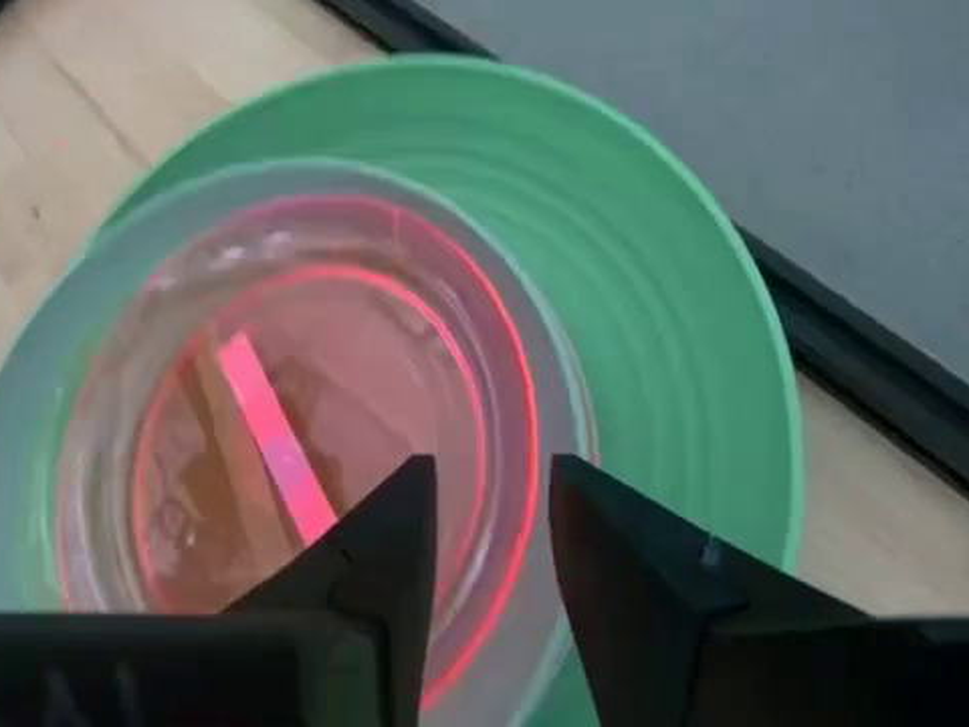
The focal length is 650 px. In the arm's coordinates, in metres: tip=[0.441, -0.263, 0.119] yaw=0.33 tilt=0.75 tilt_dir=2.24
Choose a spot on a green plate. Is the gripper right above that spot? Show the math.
Green plate: pixel (667, 303)
Spot straight below the gripper: (536, 516)
Error right in the picture ≈ 0.036 m
Error up in the picture ≈ 0.054 m
Picture right, in the arm's axes = (cos(yaw), sin(yaw)) = (cos(0.33), sin(0.33)) = (0.946, 0.324)
Picture up, in the arm's axes = (-sin(yaw), cos(yaw)) = (-0.324, 0.946)
Move = error right × picture right + error up × picture up = 0.036 × (0.946, 0.324) + 0.054 × (-0.324, 0.946) = (0.017, 0.063) m
Goal = tip + move = (0.441, -0.263) + (0.017, 0.063) = (0.458, -0.200) m
Length of the move = √(0.017² + 0.063²) = 0.065 m
Lined up (within 0.02 m)? 0.065 ≥ 0.02, so no
